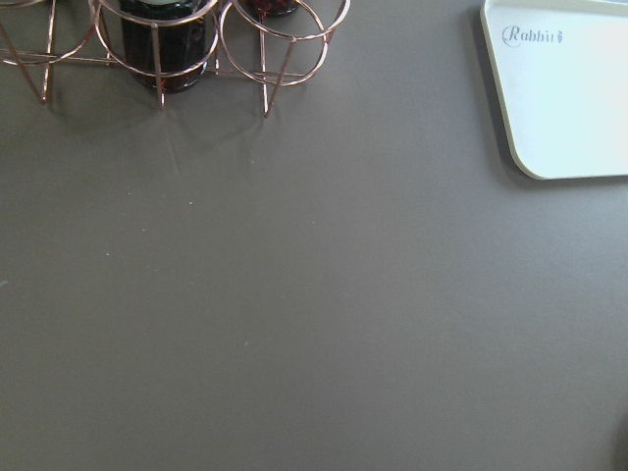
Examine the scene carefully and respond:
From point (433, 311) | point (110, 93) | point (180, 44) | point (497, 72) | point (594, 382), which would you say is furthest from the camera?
point (497, 72)

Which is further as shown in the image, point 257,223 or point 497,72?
point 497,72

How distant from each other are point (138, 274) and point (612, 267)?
1.545 ft

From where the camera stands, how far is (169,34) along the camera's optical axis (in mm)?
322

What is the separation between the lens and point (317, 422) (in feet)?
1.205

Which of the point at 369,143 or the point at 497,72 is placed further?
the point at 497,72

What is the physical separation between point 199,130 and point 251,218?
0.088 metres

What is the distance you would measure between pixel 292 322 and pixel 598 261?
335 mm

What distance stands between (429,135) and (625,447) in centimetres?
35.9

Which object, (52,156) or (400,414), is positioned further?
(400,414)

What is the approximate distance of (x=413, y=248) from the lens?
424mm

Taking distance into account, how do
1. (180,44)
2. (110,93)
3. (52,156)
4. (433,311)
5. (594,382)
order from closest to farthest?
(180,44) → (52,156) → (110,93) → (433,311) → (594,382)

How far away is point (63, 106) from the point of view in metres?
0.367

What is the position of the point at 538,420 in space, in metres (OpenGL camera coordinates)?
(0.207, -0.169, -0.421)

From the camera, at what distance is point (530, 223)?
1.531 feet

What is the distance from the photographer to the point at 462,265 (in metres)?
0.434

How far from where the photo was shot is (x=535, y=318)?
17.47 inches

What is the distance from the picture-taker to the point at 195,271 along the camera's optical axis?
36.7 centimetres

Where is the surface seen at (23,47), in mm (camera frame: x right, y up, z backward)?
(-236, 155, -368)

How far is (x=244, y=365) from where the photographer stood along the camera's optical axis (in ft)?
1.187

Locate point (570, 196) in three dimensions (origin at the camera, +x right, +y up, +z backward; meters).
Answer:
(0.274, 0.044, -0.488)

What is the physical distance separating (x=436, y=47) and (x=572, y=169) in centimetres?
19.8

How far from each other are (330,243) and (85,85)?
242 mm
